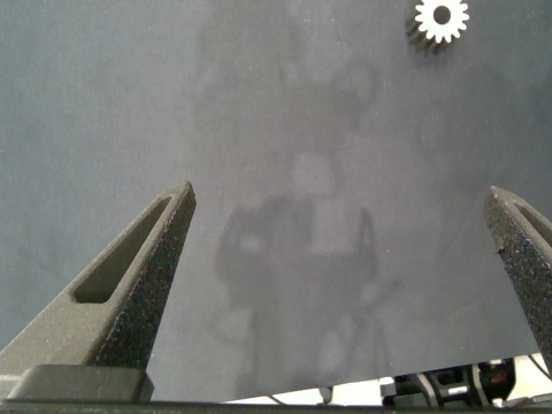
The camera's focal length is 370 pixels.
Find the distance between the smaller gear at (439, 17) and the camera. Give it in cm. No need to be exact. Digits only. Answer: 29
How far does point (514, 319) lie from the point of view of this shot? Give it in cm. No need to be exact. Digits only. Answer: 31
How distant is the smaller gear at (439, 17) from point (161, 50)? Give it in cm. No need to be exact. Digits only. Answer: 22
